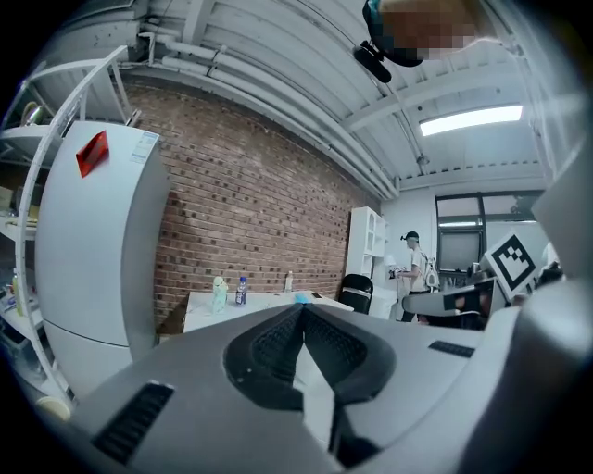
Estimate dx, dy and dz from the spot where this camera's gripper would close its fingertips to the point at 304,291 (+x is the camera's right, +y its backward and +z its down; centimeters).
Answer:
(6.4, -140.3, 56.0)

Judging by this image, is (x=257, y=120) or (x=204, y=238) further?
(x=257, y=120)

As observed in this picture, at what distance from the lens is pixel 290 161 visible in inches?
56.10

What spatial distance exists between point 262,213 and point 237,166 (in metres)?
0.477

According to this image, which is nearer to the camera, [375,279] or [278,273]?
[278,273]

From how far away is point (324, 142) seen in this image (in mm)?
1518

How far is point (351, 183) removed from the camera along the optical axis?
7.042ft

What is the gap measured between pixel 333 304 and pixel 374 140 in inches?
89.90

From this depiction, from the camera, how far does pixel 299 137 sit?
4.951 feet

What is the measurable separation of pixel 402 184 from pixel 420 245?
4.261 ft

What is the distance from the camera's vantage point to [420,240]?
2128 millimetres

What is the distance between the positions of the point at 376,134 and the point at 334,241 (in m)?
1.673

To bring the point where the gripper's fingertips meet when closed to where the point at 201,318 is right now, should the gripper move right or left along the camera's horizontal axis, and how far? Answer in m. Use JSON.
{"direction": "left", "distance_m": 0.515}

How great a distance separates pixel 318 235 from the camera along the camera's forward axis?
1.666m

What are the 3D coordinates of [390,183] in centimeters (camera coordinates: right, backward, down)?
(161.7, -211.2, -92.9)

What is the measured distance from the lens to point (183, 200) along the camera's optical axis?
0.855 m

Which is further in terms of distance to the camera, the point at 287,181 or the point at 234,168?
the point at 287,181

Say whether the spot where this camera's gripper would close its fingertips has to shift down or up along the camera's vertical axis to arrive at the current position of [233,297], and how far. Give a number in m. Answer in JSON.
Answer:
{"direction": "down", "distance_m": 0.420}

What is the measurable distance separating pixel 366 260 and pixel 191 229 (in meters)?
2.008

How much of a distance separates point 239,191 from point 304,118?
3.334 feet

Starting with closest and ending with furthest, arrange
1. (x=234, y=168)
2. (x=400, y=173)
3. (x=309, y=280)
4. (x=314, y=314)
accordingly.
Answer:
(x=314, y=314), (x=234, y=168), (x=309, y=280), (x=400, y=173)

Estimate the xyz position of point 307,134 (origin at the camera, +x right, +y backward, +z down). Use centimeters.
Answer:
(11.1, -148.9, -124.7)

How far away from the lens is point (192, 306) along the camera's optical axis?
675 mm

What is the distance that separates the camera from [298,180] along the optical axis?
1.492 meters

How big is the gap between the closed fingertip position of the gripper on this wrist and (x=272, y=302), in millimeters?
1072

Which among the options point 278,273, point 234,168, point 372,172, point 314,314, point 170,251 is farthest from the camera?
point 372,172

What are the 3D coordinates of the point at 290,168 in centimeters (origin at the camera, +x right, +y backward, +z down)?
(-8.1, -142.4, -73.2)
